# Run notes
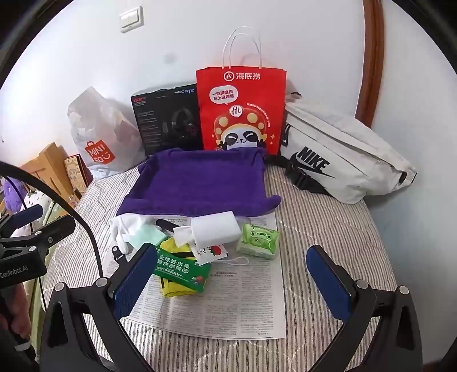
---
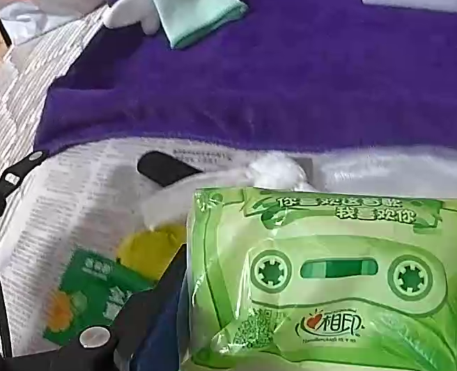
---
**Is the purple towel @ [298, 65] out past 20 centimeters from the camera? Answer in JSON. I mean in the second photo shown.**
{"result": true}

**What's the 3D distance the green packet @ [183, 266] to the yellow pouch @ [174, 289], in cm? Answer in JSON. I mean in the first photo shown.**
{"result_cm": 4.4}

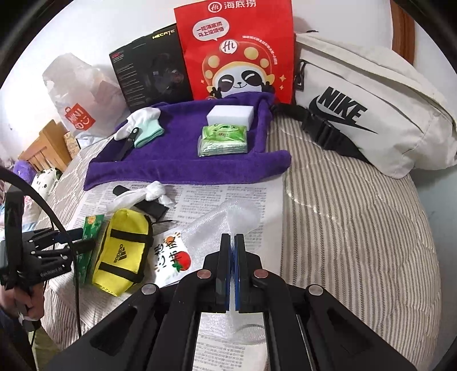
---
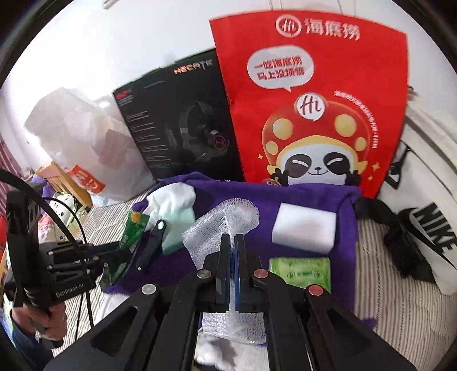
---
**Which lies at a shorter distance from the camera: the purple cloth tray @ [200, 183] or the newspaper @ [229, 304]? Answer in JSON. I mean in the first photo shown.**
{"result": "newspaper"}

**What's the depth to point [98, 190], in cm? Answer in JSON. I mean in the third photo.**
{"result_cm": 27.5}

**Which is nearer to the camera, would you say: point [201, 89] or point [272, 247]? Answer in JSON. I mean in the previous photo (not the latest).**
{"result": "point [272, 247]"}

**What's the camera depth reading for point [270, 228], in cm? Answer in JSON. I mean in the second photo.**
{"result_cm": 9.5}

